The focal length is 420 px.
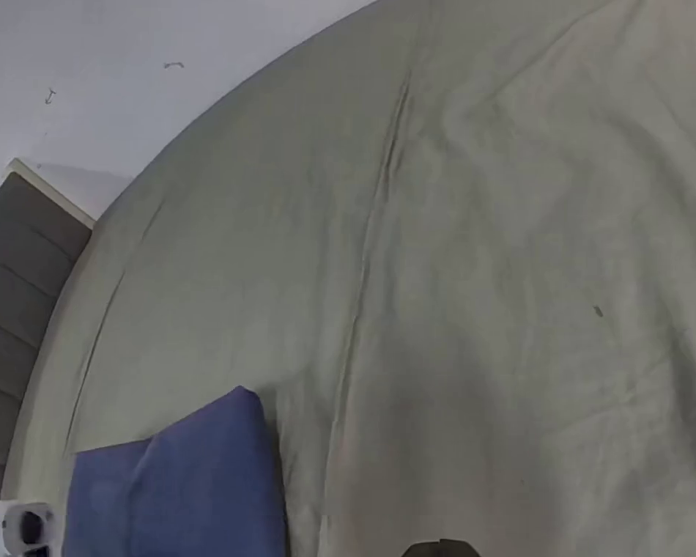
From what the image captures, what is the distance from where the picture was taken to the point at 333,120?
0.467 meters

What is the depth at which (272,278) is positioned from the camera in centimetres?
33.4

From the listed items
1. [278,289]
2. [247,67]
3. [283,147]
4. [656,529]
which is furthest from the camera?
[247,67]

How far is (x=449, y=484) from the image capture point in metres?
0.160

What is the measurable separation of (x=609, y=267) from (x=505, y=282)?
0.180ft

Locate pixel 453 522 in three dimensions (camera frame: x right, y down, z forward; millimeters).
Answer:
(42, 101, 149)

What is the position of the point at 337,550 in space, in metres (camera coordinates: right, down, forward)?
(-0.010, 0.128, 0.170)

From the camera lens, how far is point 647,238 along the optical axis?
0.574 feet

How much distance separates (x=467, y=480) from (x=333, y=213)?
0.235 metres

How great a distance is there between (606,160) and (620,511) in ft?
0.669

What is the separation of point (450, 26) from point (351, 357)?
48.4cm

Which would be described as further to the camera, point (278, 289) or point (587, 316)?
point (278, 289)

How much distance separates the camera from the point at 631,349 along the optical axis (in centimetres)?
14.9

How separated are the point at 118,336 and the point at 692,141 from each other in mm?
611

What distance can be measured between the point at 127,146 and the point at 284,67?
0.599 meters

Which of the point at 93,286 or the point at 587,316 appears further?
the point at 93,286

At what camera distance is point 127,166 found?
1.184 m

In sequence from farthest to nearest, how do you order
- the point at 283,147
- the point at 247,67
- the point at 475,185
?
the point at 247,67, the point at 283,147, the point at 475,185

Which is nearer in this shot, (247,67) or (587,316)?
(587,316)

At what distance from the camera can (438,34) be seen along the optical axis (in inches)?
19.51

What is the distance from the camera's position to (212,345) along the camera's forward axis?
33.4 cm

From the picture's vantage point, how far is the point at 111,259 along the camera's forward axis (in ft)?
2.505

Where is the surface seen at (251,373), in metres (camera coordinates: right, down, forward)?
(-0.068, 0.063, 0.282)
